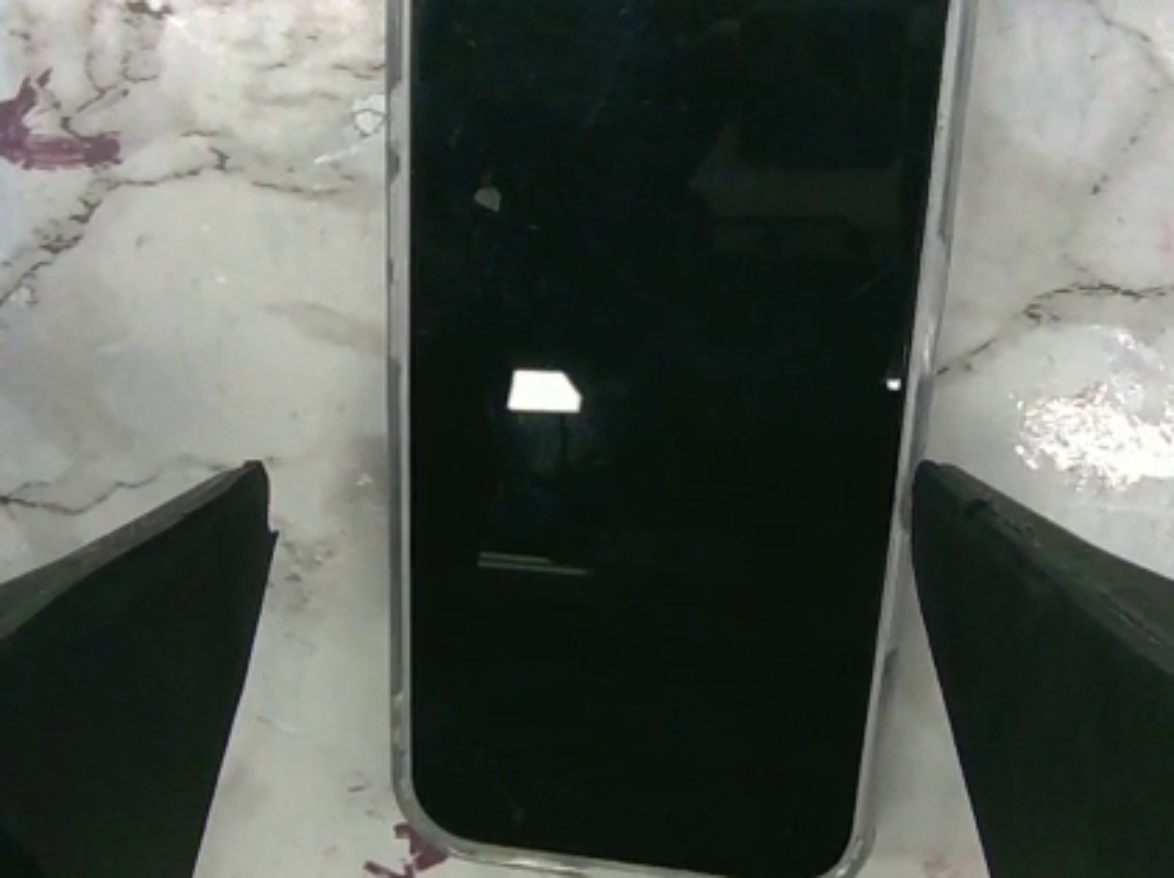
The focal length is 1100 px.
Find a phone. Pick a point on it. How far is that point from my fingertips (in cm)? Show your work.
Where the fingertips would meet: at (585, 497), depth ≈ 14.9 cm
Phone: at (679, 59), depth ≈ 14.3 cm
Forward = object depth - fingertip depth = 14.3 - 14.9 = -0.6 cm
Right of the fingertips ≈ 1.3 cm
Down from the fingertips ≈ -5.8 cm
Total distance = sqrt(forward^2 + right^2 + down^2) = sqrt((-0.6)^2 + 1.3^2 + (-5.8)^2) = 6.0 cm
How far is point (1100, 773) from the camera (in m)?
0.089
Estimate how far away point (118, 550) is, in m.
0.114
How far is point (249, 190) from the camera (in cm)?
16.5
